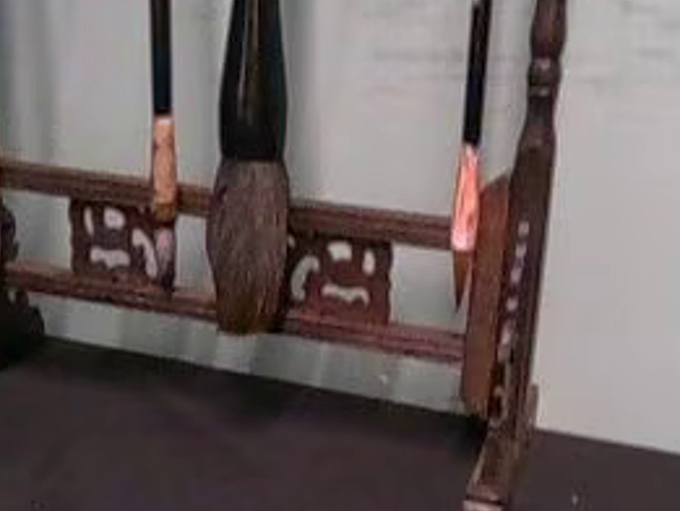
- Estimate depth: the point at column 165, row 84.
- 39.0 centimeters.
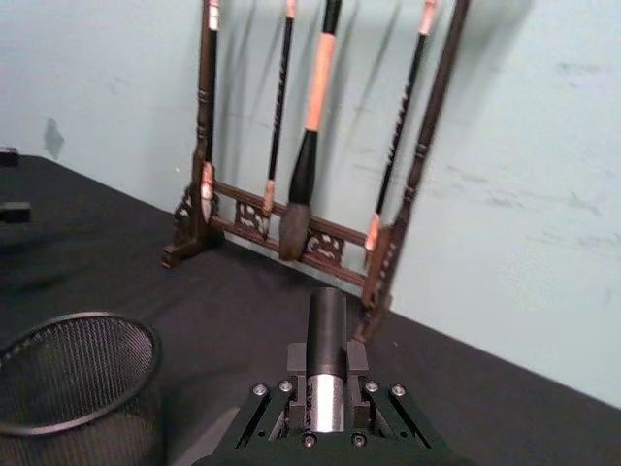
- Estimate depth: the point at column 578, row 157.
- 31.7 centimeters.
